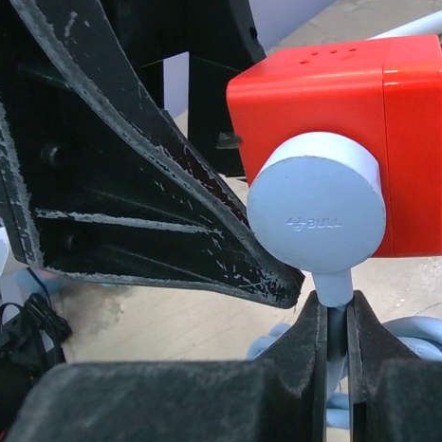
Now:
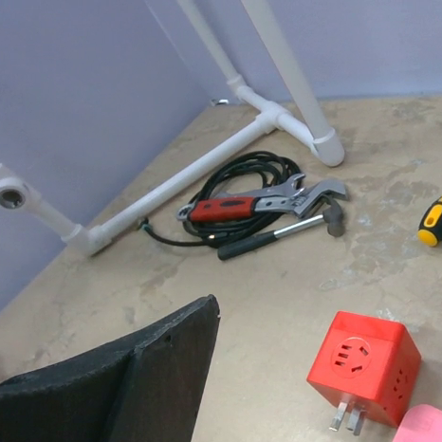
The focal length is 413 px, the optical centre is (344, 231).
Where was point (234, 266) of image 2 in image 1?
hidden
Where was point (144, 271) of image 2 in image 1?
hidden
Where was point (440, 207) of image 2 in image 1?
out of view
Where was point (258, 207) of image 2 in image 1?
out of view
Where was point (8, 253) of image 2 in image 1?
hidden
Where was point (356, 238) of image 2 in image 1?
out of view
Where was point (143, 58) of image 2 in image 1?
out of view
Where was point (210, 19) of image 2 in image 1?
out of view
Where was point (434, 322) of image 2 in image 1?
out of view
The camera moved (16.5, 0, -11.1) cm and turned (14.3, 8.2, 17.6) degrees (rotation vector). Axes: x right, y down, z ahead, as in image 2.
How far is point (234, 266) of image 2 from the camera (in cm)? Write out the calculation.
Match in image 1: hidden, so can't triangulate
Depth by eye ~ 49.9 cm
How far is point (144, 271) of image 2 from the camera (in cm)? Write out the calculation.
Match in image 1: hidden, so can't triangulate
Depth by eye ~ 56.0 cm
